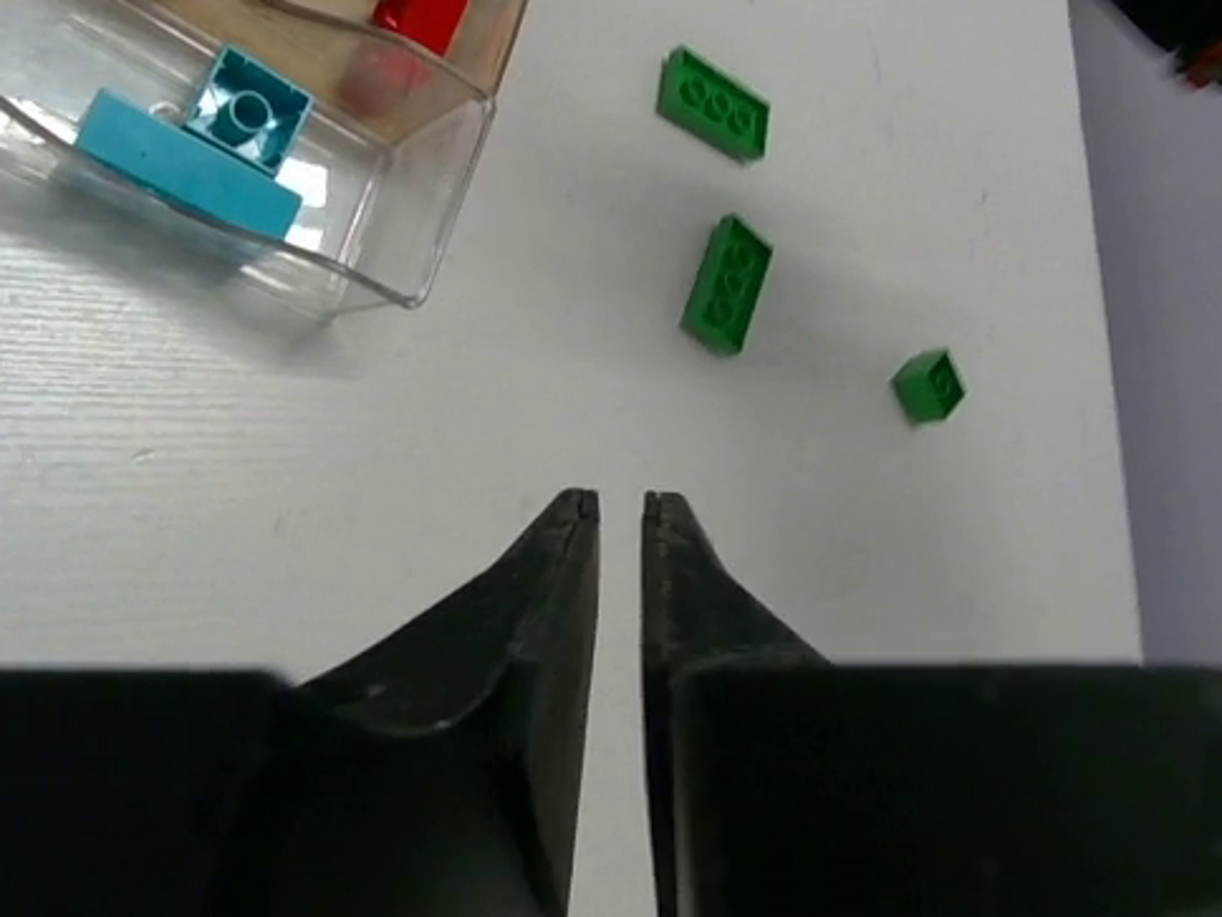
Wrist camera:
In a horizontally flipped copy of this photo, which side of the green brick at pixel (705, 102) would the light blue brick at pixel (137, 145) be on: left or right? right
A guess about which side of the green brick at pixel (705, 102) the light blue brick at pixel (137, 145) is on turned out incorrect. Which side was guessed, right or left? right
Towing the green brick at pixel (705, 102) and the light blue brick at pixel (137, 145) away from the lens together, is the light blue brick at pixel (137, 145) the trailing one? yes
